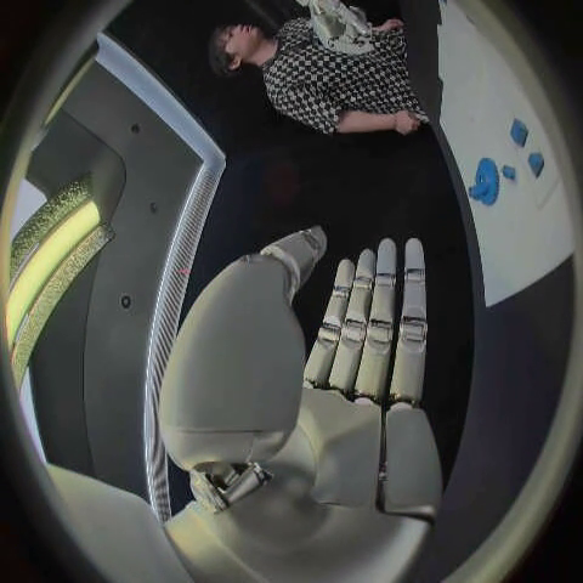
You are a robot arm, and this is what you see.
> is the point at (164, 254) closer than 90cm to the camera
No.
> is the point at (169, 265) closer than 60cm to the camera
No.
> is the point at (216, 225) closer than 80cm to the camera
No.
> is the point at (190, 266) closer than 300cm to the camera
Yes.
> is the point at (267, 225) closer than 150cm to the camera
Yes.
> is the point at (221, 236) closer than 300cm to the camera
Yes.
